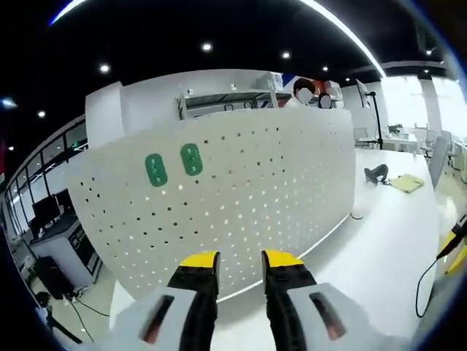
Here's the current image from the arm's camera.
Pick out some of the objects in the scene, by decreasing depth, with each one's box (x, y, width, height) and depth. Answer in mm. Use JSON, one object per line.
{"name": "gray office chair", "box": [353, 127, 17, 21], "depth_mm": 3070}
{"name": "white pegboard", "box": [69, 108, 286, 190], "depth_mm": 244}
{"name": "green plastic plate", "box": [180, 143, 23, 33], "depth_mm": 204}
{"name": "green plastic plate", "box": [145, 154, 23, 33], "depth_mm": 189}

